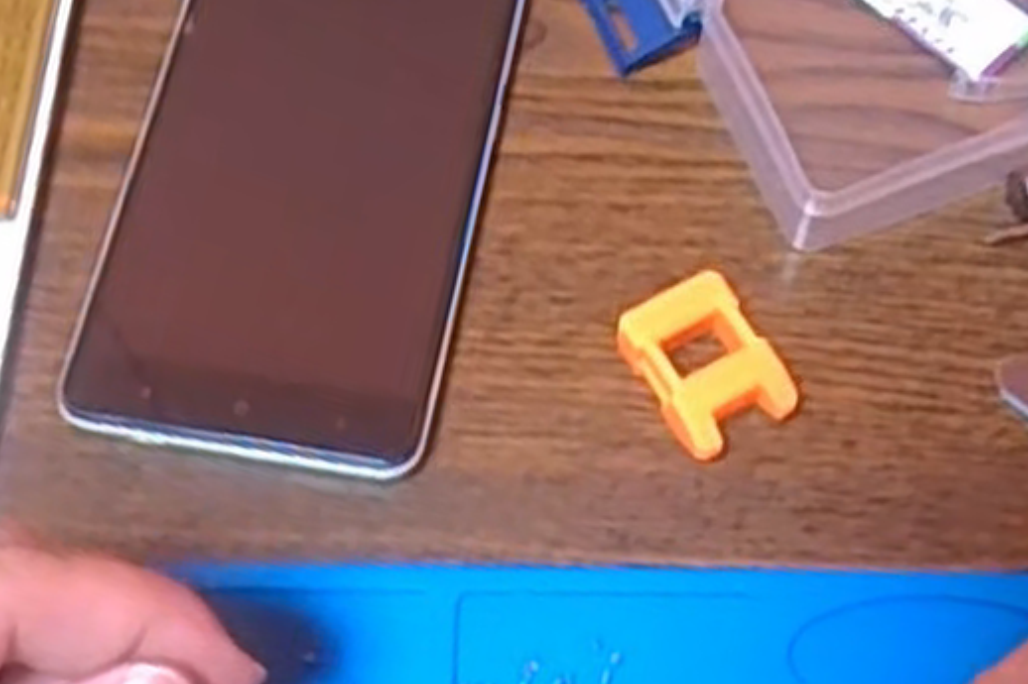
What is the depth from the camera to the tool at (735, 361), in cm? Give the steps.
Opposite edges: (687, 277), (782, 421)
Actual span across the view: about 3.6 cm
Span in pixels = sqrt((782 - 687)^2 + (421 - 277)^2) = 173 px
Focal length: about 1510 px
Distance = focal length * actual span / span in pixels = 1510 * 3.6 / 173 = 31.4 cm
